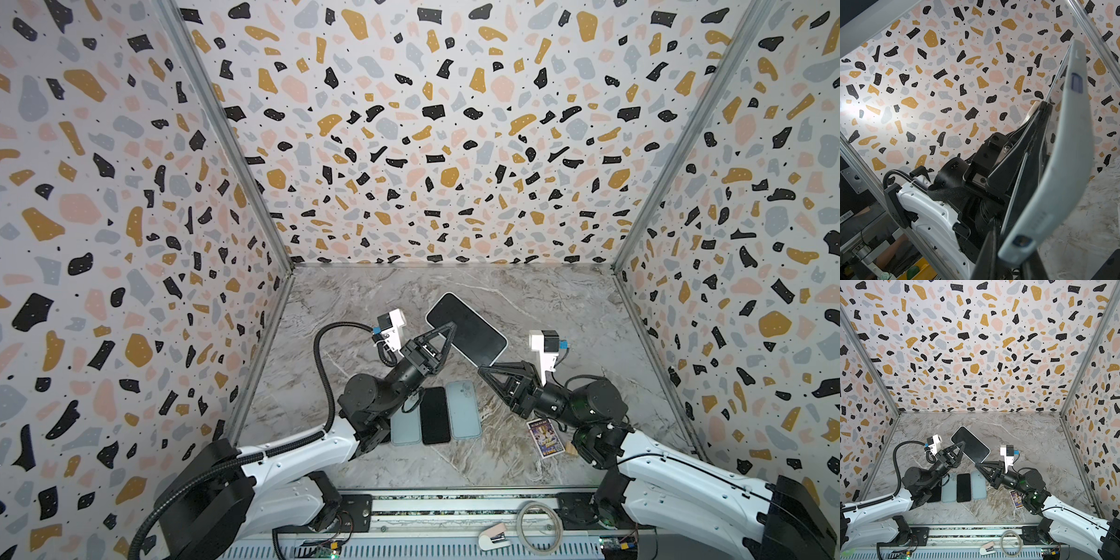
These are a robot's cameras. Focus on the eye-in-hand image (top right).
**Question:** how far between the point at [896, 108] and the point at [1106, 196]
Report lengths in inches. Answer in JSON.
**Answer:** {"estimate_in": 32.1}

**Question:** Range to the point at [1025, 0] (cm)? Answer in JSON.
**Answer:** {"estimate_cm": 71.4}

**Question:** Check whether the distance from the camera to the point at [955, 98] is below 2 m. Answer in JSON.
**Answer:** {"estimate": true}

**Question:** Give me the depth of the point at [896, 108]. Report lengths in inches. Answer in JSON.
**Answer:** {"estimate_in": 30.0}

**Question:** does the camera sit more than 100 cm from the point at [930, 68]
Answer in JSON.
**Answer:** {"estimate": false}

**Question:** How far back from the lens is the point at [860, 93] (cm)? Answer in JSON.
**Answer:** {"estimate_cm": 76.9}

